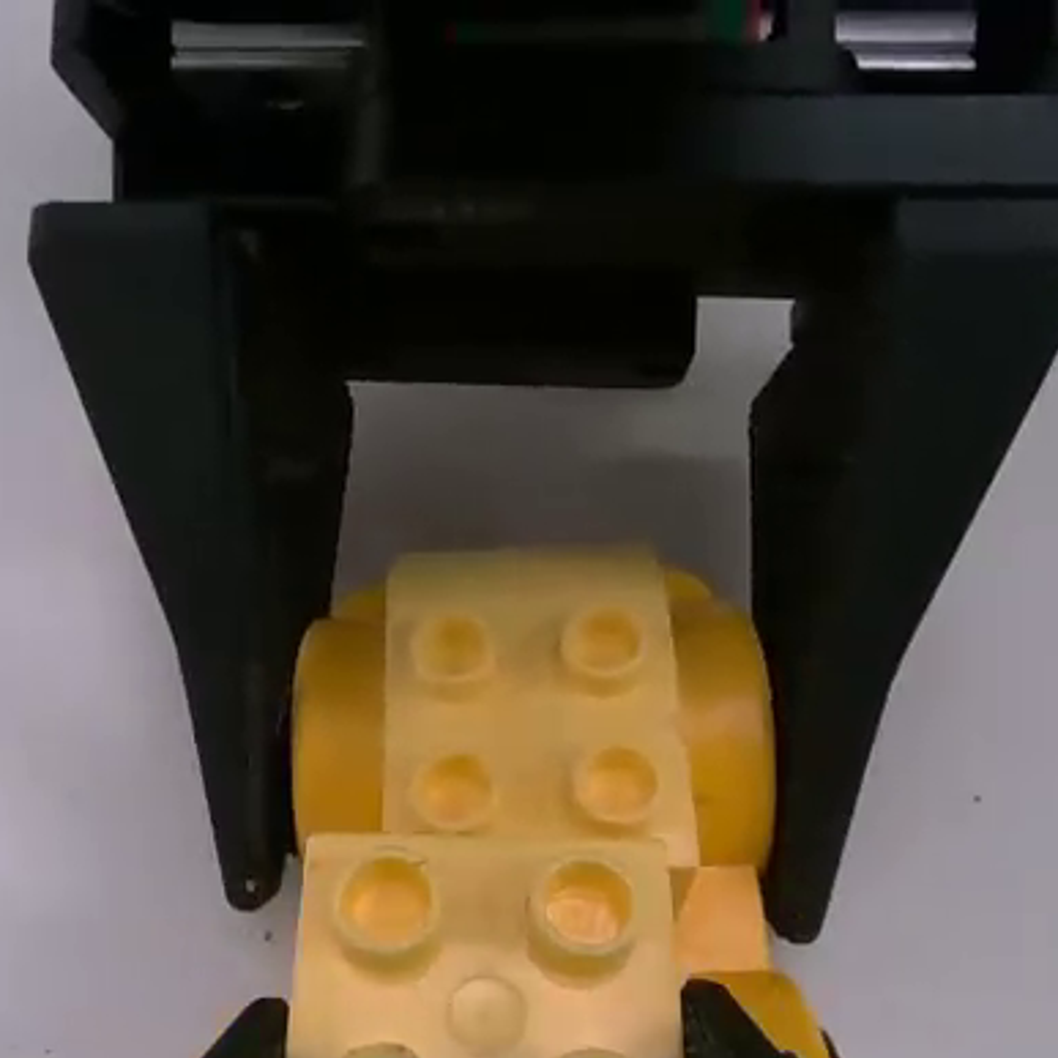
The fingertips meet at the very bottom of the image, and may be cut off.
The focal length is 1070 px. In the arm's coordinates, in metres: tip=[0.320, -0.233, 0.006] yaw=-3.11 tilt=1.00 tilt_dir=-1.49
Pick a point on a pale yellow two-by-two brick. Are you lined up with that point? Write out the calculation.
Pale yellow two-by-two brick: at (485, 988)
Where the gripper would land, going straight down: (485, 1053)
Offset right in the picture ≈ 0.000 m
Offset up in the picture ≈ 0.004 m
Picture right, in the arm's axes = (cos(yaw), sin(yaw)) = (cos(-3.11), sin(-3.11)) = (-1.000, -0.032)
Picture up, in the arm's axes = (-sin(yaw), cos(yaw)) = (0.032, -1.000)
Move = offset right * picture right + offset up * picture up = 0.000 * (-1.000, -0.032) + 0.004 * (0.032, -1.000) = (0.000, -0.004) m
Target = tip + move = (0.320, -0.233) + (0.000, -0.004) = (0.320, -0.237) m
Distance to move = sqrt(0.000^2 + (-0.004)^2) = 0.004 m
Lined up (within 0.02 m)? 0.004 < 0.02, so yes
